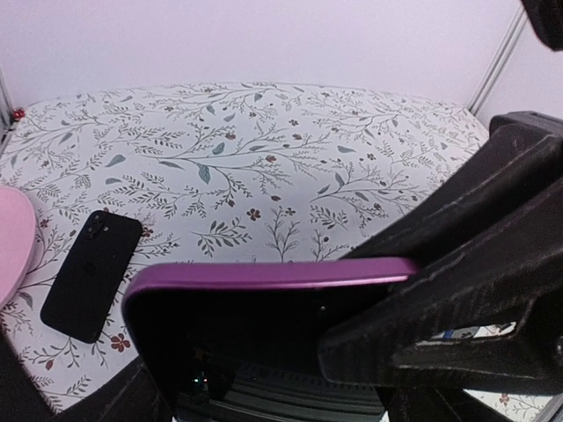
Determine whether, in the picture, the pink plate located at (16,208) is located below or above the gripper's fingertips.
above
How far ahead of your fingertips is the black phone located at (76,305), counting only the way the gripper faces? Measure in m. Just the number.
0.110
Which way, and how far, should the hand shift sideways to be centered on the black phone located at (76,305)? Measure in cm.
left by 19.8
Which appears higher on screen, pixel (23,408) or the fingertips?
the fingertips
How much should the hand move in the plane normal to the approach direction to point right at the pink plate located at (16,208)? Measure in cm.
left by 32.1, down by 3.1
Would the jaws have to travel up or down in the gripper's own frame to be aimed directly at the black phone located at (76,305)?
down
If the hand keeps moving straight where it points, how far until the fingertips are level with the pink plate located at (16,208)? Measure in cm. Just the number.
17.8
